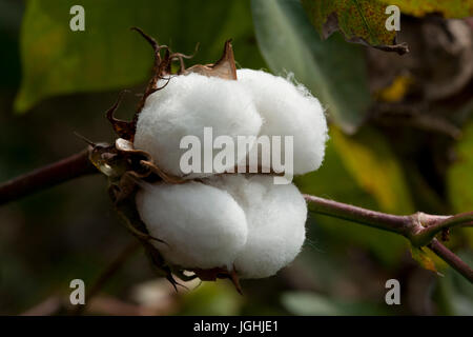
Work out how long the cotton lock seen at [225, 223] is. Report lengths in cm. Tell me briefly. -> I'd put the cotton lock seen at [225, 223] at 4.4 cm.
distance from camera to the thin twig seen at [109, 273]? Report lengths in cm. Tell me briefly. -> About 40.5 cm.
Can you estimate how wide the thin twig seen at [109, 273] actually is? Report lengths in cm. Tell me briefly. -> Maybe 0.4 cm.
